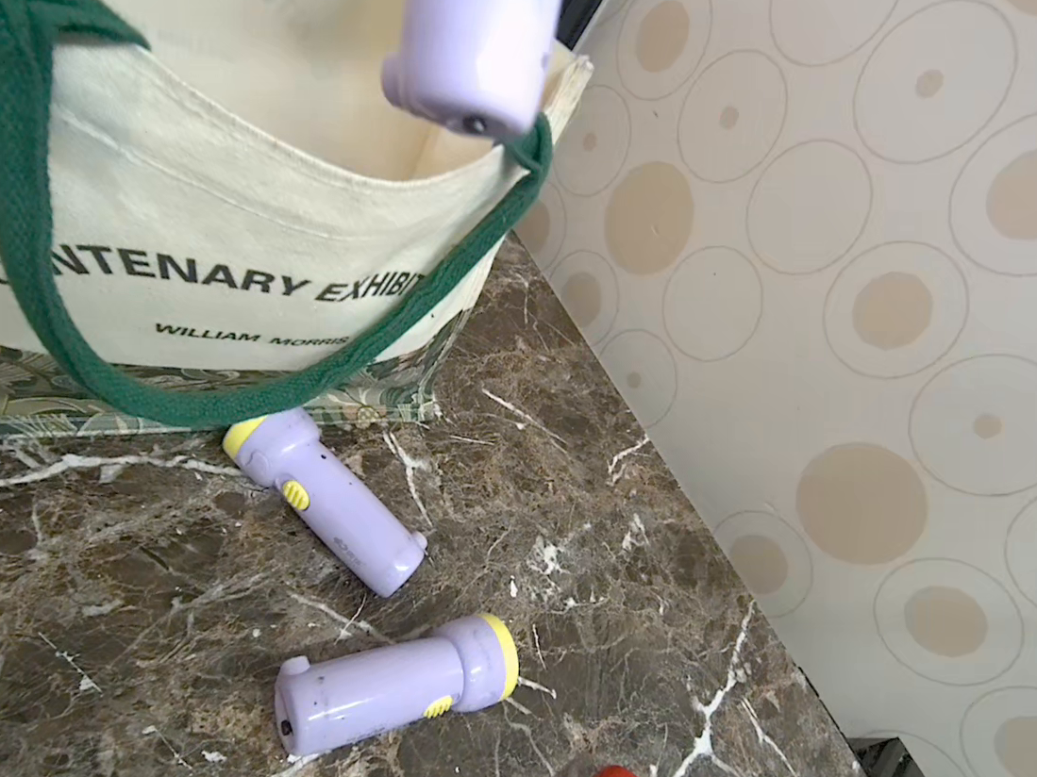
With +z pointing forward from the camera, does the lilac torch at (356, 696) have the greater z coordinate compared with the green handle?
yes
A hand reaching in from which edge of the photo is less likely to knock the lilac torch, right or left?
right
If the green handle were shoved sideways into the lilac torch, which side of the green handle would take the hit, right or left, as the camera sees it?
right
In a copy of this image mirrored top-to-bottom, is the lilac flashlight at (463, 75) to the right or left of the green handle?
right
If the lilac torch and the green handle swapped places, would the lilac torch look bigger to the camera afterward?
yes
